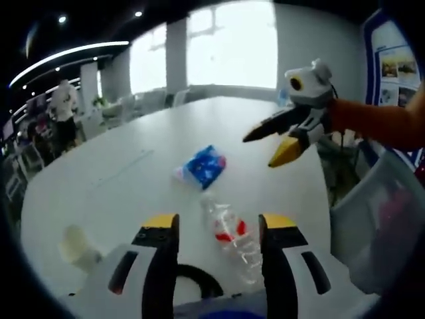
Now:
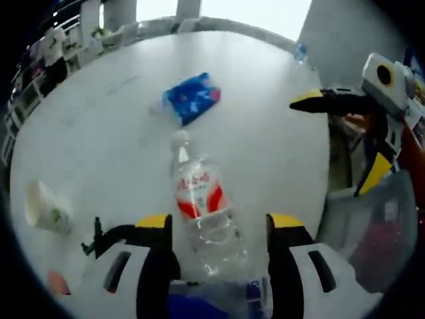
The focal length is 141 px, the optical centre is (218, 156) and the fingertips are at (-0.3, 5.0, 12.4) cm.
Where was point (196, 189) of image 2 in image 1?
[227, 224]
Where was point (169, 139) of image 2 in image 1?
[198, 199]
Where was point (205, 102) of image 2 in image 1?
[216, 169]
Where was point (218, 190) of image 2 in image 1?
[241, 222]
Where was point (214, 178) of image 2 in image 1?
[237, 216]
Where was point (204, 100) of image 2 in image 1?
[215, 168]
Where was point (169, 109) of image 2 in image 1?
[191, 177]
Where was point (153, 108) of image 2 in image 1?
[176, 177]
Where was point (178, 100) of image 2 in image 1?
[196, 170]
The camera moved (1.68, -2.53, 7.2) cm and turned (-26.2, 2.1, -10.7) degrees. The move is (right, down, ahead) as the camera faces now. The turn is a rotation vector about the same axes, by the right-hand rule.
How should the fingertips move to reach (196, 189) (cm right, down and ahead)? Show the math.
In image 1: (227, 224)
Lens distortion: too large to triangulate
Estimated depth ≈ 12.8 cm
Right of the camera = (x - centre x) * depth / focal length = (196 - 218) * 12.8 / 141 = -2.0 cm
Down from the camera = (y - centre y) * depth / focal length = (189 - 156) * 12.8 / 141 = 3.0 cm
From the fingertips = (right, down, depth) - fingertips = (-2.0, 3.0, 12.8) - (-0.3, 5.0, 12.4) = (-1.7, -2.0, 0.4) cm
Between the fingers? no
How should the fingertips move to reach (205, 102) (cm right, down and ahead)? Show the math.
In image 1: (216, 169)
Lens distortion: small
With the camera's turn undone = (216, 169) rotated by (26.2, -2.1, 10.7) degrees = (214, 101)
Parallax in x = 214 - 205 = 9 px, too small to triangulate
Estimated depth ≈ 26.6 cm
Right of the camera ≈ -2.5 cm
Down from the camera ≈ -10.8 cm
From the fingertips = (right, down, depth) - fingertips = (-2.5, -10.8, 26.6) - (-0.3, 5.0, 12.4) = (-2.2, -15.8, 14.2) cm
Between the fingers? no
